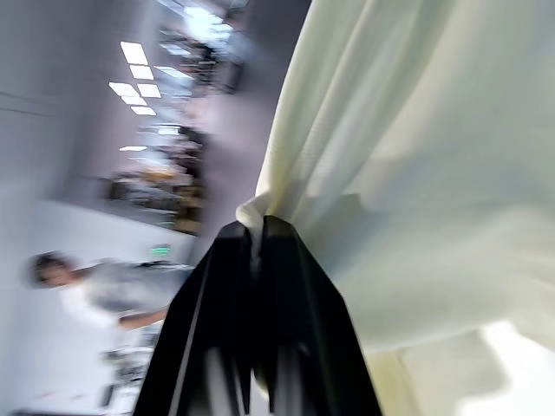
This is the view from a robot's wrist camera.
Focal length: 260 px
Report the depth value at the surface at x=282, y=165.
Around 8.9 centimeters.
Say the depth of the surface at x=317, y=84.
8.4 centimeters.
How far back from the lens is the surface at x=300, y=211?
It's roughly 9.2 centimeters from the lens.
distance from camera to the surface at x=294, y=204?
9.1 centimeters or so.
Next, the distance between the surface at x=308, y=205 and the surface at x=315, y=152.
About 1.8 centimeters apart.
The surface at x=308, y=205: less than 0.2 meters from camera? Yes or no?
Yes
